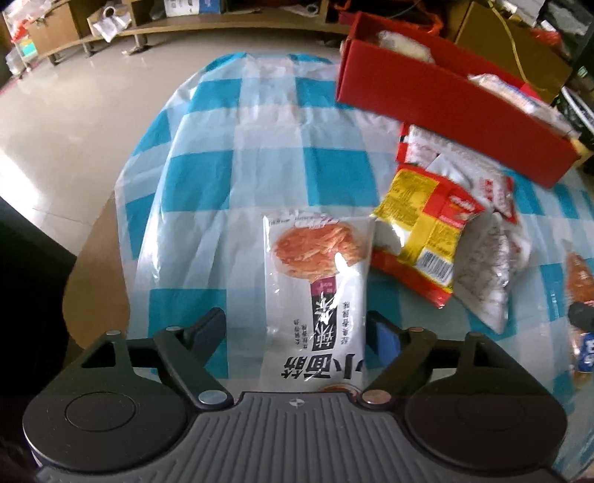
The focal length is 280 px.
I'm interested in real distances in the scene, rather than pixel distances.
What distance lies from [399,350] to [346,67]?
0.23 meters

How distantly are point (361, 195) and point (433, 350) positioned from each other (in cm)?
13.8

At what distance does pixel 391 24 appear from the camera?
273 mm

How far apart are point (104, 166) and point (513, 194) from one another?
2.531ft

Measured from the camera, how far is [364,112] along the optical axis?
24.2 centimetres

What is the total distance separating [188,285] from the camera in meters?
0.17

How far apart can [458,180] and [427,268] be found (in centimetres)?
10.2

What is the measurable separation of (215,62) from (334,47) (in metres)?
0.71

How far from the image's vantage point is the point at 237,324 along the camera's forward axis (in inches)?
6.45

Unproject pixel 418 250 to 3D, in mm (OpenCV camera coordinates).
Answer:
(76, 0, 160)

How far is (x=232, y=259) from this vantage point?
17.8 cm

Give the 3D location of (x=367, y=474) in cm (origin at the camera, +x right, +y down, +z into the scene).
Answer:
(1.3, 4.0, 3.6)

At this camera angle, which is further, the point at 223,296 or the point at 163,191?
the point at 163,191

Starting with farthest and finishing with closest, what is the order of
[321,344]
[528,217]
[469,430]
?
[528,217] > [321,344] > [469,430]

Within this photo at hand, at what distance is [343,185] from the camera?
0.666 feet

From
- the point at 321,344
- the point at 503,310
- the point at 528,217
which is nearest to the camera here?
the point at 321,344

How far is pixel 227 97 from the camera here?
23.7 centimetres

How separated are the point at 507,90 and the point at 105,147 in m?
0.81

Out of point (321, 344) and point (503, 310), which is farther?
point (503, 310)

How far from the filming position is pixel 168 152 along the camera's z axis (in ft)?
0.77

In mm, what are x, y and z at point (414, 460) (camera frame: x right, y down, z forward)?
(22, 40, 38)

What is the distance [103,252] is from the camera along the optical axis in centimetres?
19.6

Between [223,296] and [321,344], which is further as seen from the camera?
[223,296]
